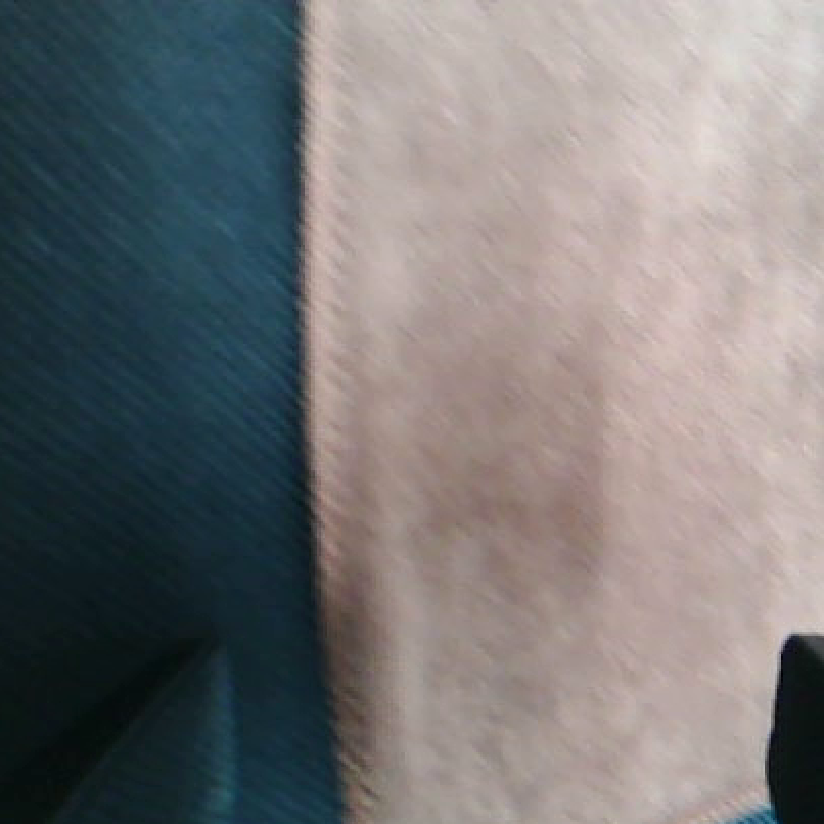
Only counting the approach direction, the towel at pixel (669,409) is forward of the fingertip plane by 2.1 inches.
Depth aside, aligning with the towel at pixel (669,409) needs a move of 1.1 inches right and 0.8 inches up.
